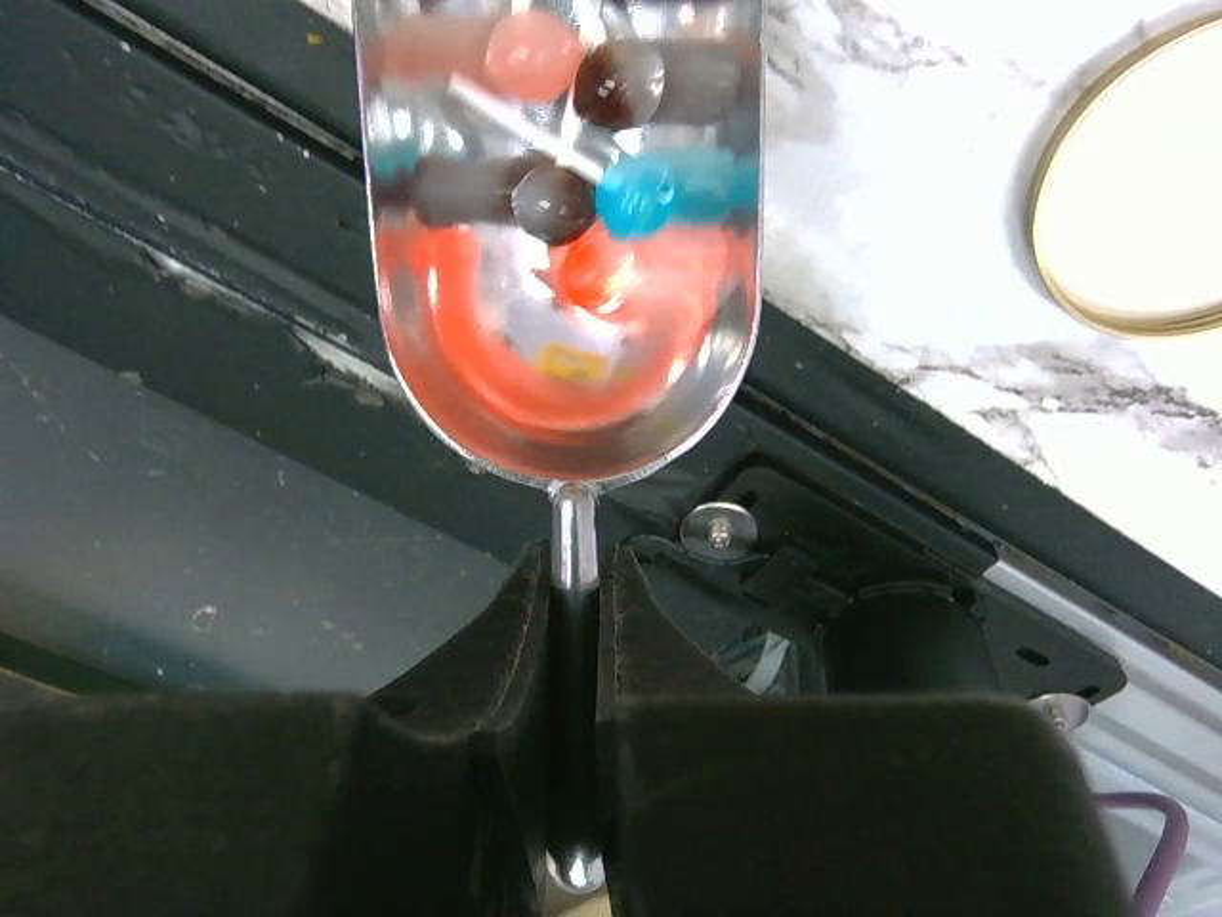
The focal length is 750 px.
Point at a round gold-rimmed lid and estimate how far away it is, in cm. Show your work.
Position in the image: (1127, 191)
Opposite edges: (1125, 56), (1125, 333)
Apparent span = 333 - 56 = 277 px
Actual span ~ 7.9 cm
Distance from the camera = focal length * actual span / apparent span = 750 * 7.9 / 277 = 21.4 cm
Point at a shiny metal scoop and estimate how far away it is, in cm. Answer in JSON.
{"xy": [562, 151], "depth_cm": 11.1}
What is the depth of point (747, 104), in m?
0.113
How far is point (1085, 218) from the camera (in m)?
0.212
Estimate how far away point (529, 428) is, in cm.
11.5
